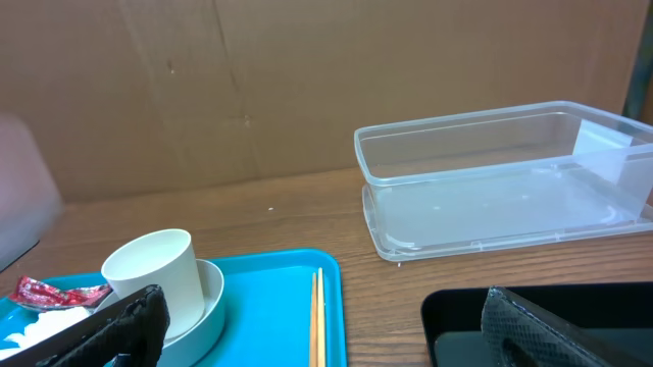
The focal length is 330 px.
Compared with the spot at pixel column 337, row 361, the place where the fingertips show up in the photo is higher.
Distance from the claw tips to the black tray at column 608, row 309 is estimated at 0.281 m.
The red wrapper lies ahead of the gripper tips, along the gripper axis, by 0.207 m.
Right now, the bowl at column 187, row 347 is 0.230 m from the gripper tips.
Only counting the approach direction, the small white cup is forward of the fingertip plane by 0.148 m.
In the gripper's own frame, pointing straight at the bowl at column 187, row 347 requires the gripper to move down.
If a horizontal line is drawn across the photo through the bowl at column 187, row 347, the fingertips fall above it.
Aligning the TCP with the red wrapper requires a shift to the left.
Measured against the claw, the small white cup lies left.
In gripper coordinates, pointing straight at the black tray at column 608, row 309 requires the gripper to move down.
